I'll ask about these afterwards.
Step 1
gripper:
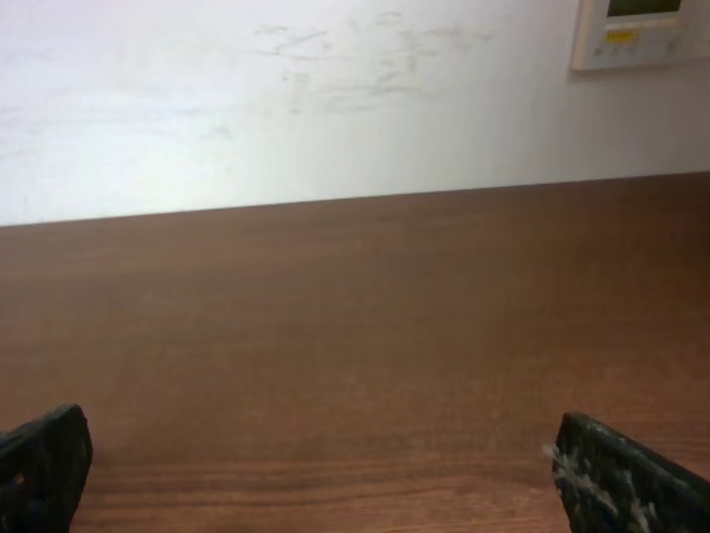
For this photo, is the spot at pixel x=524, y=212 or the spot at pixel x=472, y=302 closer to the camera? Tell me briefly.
The spot at pixel x=472, y=302, by the look of it.
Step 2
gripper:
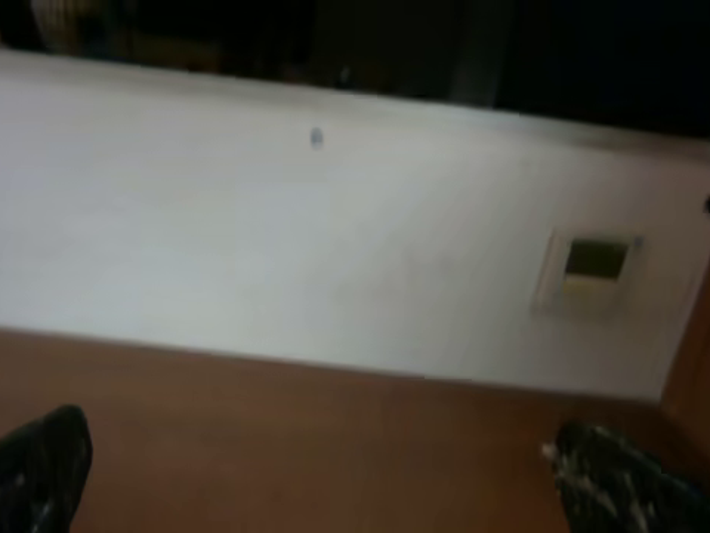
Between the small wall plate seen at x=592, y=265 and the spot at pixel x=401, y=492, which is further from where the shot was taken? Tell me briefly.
The small wall plate seen at x=592, y=265 is more distant.
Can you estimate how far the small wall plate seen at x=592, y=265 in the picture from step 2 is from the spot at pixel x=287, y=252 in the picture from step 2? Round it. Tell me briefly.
Straight line: 17 inches.
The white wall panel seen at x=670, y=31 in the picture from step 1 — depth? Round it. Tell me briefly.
I'd estimate 22 inches.
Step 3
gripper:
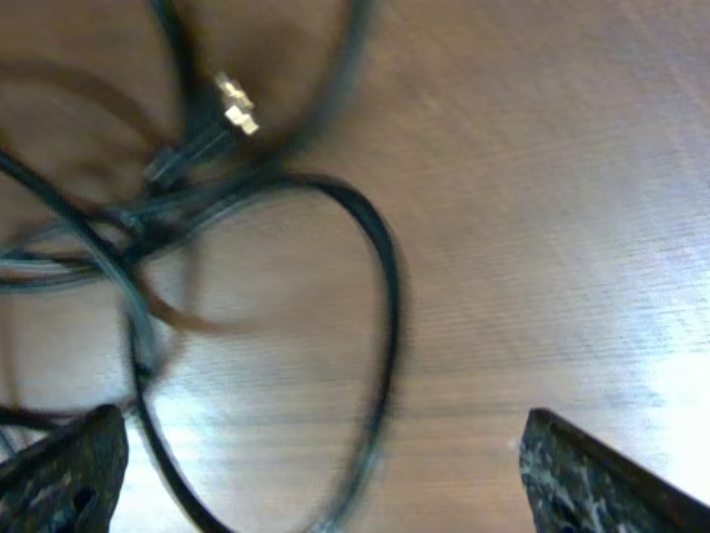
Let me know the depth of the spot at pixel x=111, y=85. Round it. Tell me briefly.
Close to 6 inches.
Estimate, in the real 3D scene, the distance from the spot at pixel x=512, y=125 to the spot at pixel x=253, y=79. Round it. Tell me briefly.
Looks like 3 inches.
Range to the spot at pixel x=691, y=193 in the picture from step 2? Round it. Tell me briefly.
About 27 inches from the camera.
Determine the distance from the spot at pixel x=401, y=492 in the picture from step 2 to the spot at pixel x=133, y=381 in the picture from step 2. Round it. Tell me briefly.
They're about 15 inches apart.
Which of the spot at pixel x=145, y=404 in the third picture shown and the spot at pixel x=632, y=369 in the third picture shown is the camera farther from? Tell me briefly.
That would be the spot at pixel x=145, y=404 in the third picture shown.
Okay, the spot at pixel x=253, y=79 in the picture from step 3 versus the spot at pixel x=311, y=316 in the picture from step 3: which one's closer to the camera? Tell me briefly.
Looks like the spot at pixel x=253, y=79 in the picture from step 3.
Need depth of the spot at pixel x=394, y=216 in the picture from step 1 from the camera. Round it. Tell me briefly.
23 inches.
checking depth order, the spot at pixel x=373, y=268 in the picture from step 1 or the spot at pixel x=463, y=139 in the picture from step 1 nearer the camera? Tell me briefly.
The spot at pixel x=373, y=268 in the picture from step 1, I think.
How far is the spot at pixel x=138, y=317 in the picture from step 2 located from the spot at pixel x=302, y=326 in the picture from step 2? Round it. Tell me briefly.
Straight line: 10 inches.
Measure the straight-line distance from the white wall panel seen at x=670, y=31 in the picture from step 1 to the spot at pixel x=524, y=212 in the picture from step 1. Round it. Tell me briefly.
Best guess: 10 inches.
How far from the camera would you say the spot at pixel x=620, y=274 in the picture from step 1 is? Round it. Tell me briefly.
Roughly 18 inches.
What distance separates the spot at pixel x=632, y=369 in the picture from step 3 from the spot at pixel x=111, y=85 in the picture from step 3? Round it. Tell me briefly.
8 inches
